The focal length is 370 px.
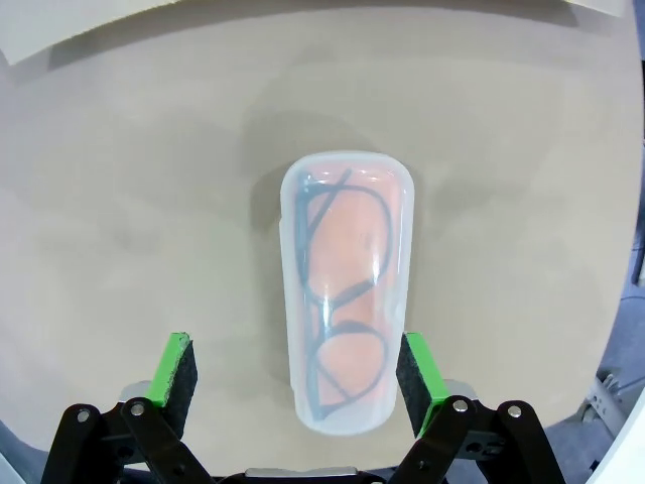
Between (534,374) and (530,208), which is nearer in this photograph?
(530,208)

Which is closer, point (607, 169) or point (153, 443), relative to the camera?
point (153, 443)

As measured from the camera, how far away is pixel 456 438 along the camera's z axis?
0.079 meters

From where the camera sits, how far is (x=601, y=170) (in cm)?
18.2

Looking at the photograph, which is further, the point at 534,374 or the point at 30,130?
the point at 534,374

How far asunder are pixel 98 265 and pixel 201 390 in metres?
0.110

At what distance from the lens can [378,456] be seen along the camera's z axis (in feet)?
0.865

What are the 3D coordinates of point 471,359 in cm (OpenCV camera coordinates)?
(10.1, 7.5, 22.8)

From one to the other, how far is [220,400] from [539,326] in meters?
0.231

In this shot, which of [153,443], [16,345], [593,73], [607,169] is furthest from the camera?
[16,345]

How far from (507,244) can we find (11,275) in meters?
0.338

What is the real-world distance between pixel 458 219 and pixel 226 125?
0.132m

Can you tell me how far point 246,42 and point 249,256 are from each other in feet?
0.367

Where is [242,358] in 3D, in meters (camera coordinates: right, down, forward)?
(-0.051, 0.069, 0.221)

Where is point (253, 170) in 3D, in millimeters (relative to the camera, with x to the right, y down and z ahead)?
(-35, -39, 179)

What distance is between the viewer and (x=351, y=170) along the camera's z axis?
0.180m

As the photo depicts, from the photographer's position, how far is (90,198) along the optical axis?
0.589ft

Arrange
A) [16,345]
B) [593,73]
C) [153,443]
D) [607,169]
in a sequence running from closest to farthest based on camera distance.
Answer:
[153,443], [593,73], [607,169], [16,345]

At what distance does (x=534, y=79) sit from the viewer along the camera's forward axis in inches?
6.38

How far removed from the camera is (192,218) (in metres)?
0.187

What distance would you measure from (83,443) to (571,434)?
8.133 ft

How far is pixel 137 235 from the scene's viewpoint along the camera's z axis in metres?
0.189

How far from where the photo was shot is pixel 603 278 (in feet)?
0.692
